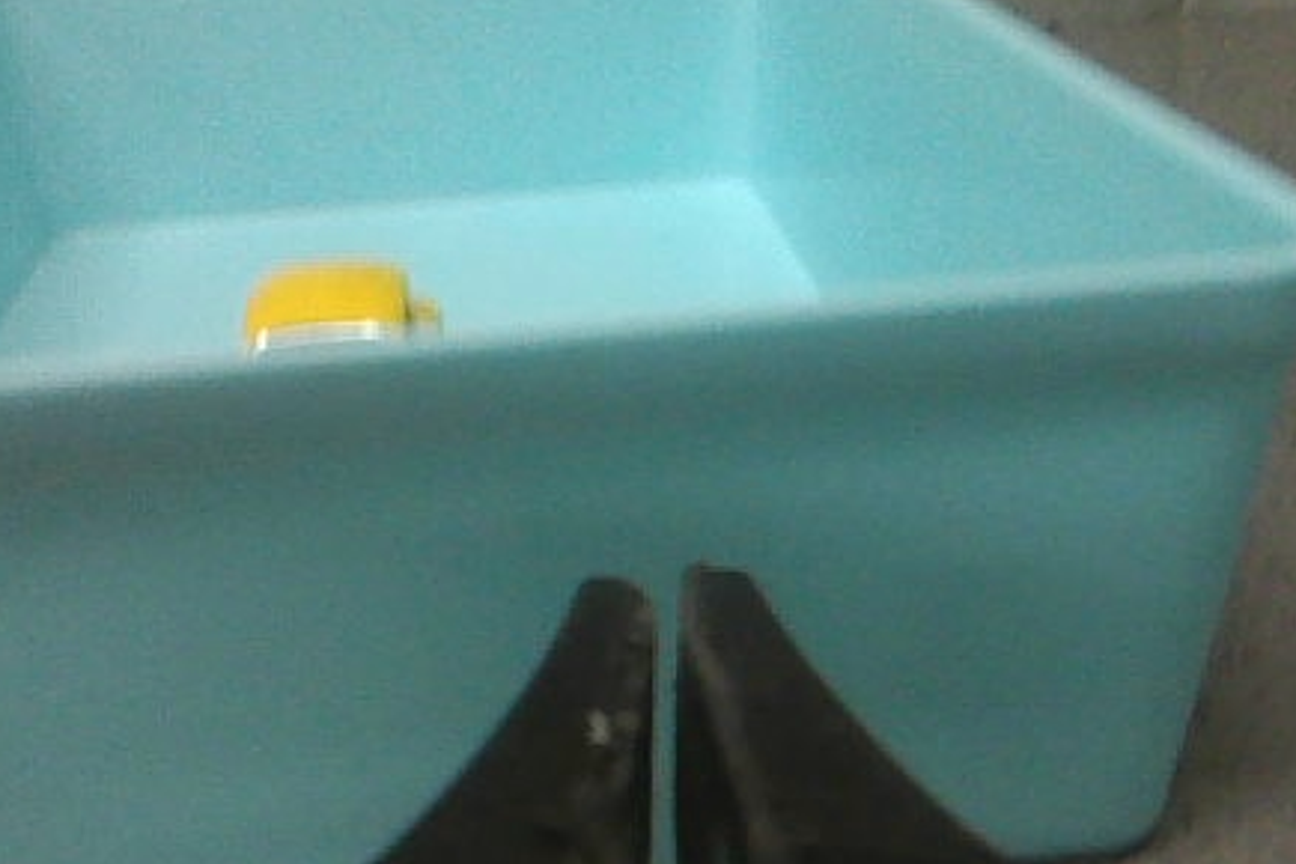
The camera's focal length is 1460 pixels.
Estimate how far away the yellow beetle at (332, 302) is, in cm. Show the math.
Physical size: about 3.4 cm
Opposite edges: (248, 311), (411, 294)
Size in pixels = sqrt((411 - 248)^2 + (311 - 294)^2) = 164 px
Distance = focal length * physical size / size in pixels = 1460 * 3.4 / 164 = 30.3 cm
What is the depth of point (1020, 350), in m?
0.164
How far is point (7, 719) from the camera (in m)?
0.169
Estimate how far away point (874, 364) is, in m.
0.162
